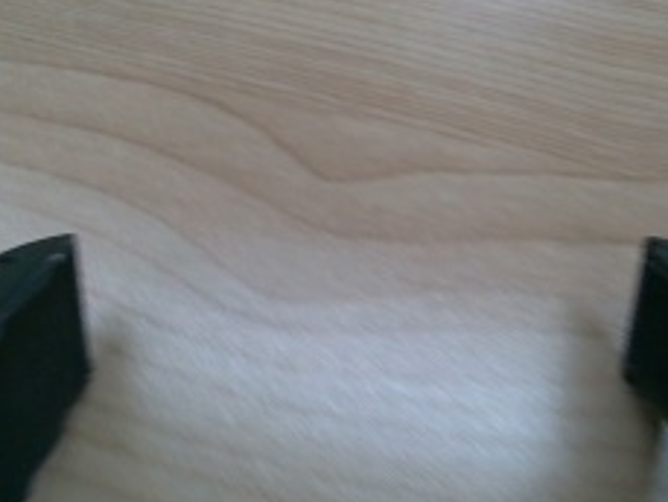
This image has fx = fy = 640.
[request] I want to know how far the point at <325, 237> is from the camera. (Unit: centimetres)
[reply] It's roughly 11.1 cm from the lens.
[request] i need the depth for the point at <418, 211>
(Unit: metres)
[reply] The camera is 0.115 m from the point at <418, 211>.
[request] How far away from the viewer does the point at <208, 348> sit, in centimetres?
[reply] 10.2 cm or so.
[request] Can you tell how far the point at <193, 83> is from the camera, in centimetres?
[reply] 12.5 cm or so.
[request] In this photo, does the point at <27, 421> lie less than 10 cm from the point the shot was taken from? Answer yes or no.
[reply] yes
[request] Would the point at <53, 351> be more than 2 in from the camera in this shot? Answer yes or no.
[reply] yes
